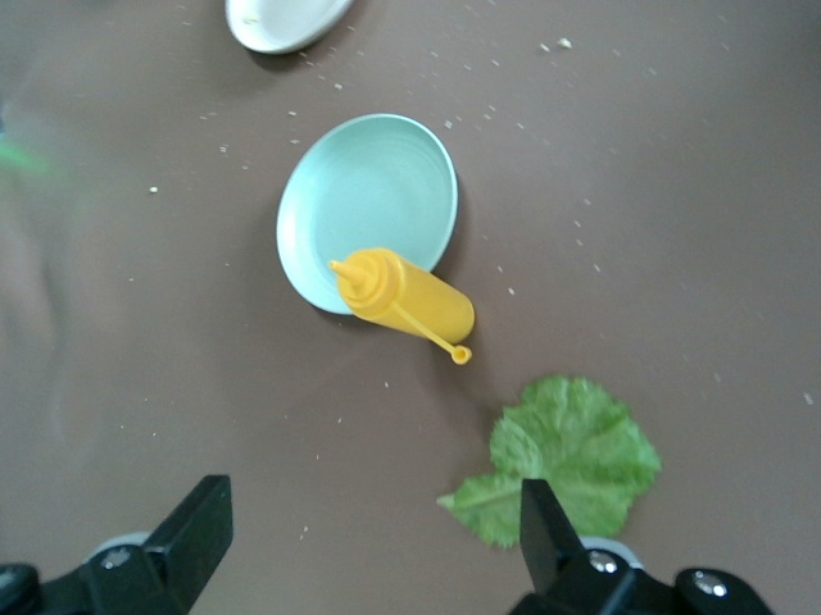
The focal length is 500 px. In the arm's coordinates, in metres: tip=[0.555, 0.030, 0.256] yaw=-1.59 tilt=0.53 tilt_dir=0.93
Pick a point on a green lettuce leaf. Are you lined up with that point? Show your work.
Green lettuce leaf: pixel (570, 455)
Spot straight below the gripper: (535, 437)
Error right in the image ≈ 0.024 m
Error up in the image ≈ -0.013 m
Image right, in the arm's axes = (cos(yaw), sin(yaw)) = (cos(-1.59), sin(-1.59)) = (-0.019, -1.000)
Image up, in the arm's axes = (-sin(yaw), cos(yaw)) = (1.000, -0.019)
Move = error right × image right + error up × image up = 0.024 × (-0.019, -1.000) + (-0.013) × (1.000, -0.019) = (-0.013, -0.024) m
Target = tip + move = (0.555, 0.030) + (-0.013, -0.024) = (0.542, 0.006) m
Length of the move = √((-0.013)² + (-0.024)²) = 0.027 m
Lined up (within 0.02 m)? 0.027 ≥ 0.02, so no
